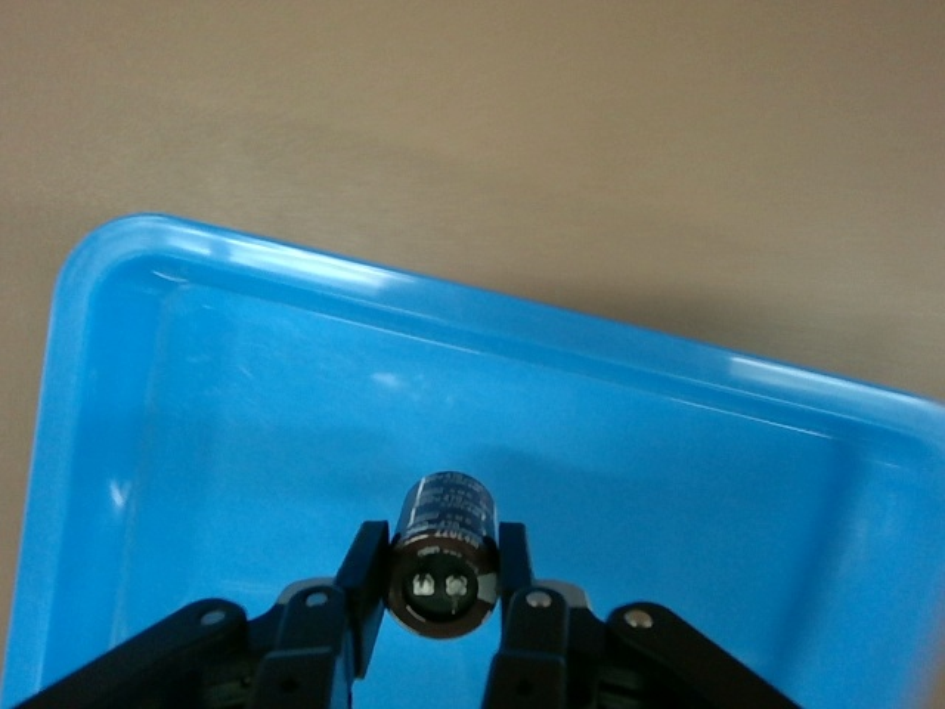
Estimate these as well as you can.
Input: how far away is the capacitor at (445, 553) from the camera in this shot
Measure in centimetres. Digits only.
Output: 14.2
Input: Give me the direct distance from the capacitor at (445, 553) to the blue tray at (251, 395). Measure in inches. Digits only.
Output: 4.9
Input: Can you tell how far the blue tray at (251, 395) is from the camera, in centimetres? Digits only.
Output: 22.8
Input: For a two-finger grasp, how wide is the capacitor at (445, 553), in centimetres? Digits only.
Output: 2.7
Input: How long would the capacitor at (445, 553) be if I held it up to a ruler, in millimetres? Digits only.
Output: 47
